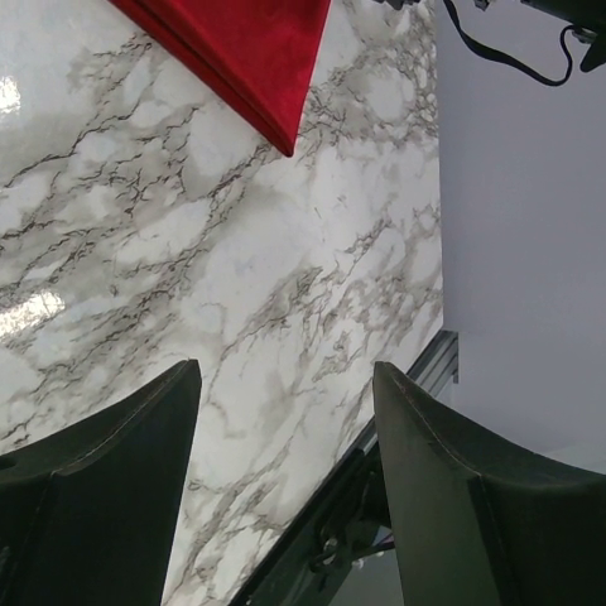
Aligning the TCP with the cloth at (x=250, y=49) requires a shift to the left.
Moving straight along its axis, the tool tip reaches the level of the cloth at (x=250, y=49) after 9.4 inches.
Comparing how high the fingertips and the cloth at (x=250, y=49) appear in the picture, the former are lower.
